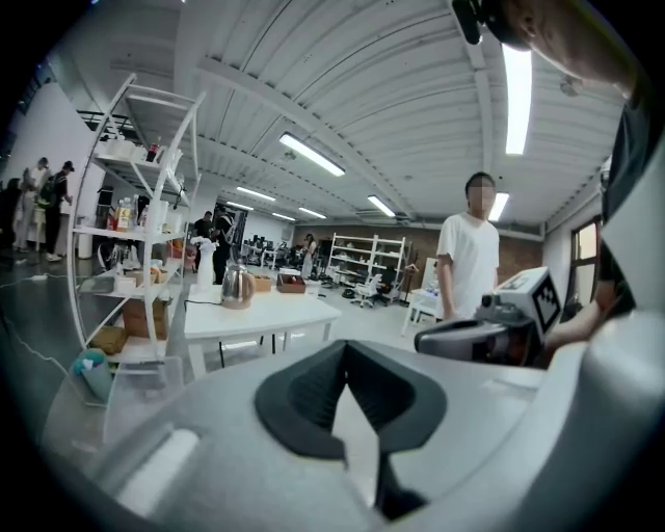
Out of the spot at pixel (249, 249) and the spot at pixel (433, 221), which one is the farther away? -> Of the two, the spot at pixel (249, 249) and the spot at pixel (433, 221), the farther is the spot at pixel (249, 249).
Out of the spot at pixel (427, 362) and the spot at pixel (386, 330), which one is the farther away? -> Of the two, the spot at pixel (427, 362) and the spot at pixel (386, 330), the farther is the spot at pixel (386, 330).
Out of the spot at pixel (224, 149) and the spot at pixel (426, 233), which one is the farther away? -> Of the two, the spot at pixel (224, 149) and the spot at pixel (426, 233), the farther is the spot at pixel (426, 233).
Could you work out the distance between the spot at pixel (386, 330) and the spot at pixel (390, 174)? Roughly is fine. -> As the crow flies, the spot at pixel (386, 330) to the spot at pixel (390, 174) is 299 cm.
Find the depth of the spot at pixel (390, 174). Roughly is fine. -> The distance between the lens and the spot at pixel (390, 174) is 282 cm.
